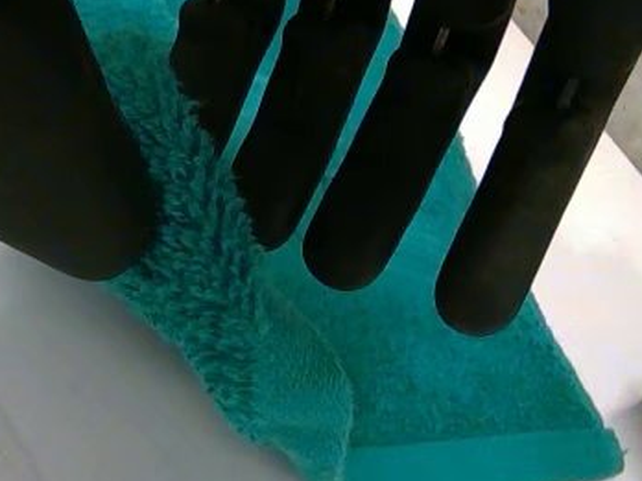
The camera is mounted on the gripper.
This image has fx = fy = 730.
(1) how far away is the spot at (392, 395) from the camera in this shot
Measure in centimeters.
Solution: Approx. 21.1 centimeters
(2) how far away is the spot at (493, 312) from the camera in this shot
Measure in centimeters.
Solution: Approx. 12.2 centimeters
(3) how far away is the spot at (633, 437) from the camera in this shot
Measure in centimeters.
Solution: Approx. 29.3 centimeters
